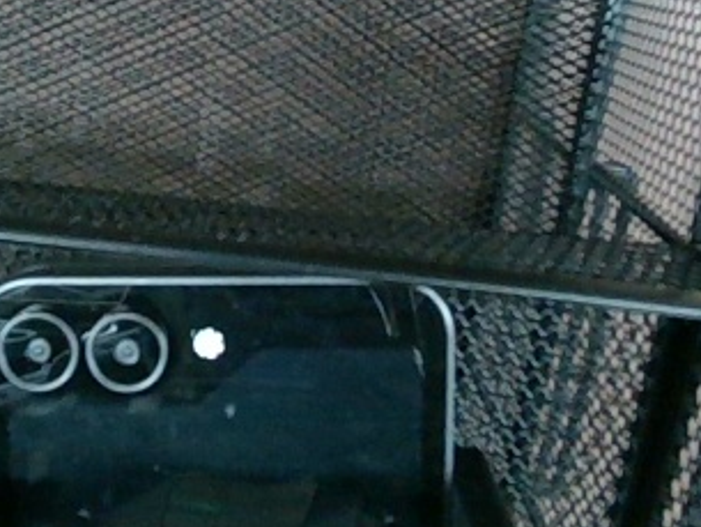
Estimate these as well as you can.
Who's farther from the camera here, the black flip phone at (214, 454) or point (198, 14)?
point (198, 14)
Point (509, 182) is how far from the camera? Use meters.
0.281 metres.
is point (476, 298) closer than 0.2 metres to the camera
no
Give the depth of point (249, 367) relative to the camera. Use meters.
Its depth is about 0.142 metres.
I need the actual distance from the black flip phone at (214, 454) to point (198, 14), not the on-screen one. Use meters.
Around 0.153 metres.
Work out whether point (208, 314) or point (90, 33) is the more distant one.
Probably point (90, 33).
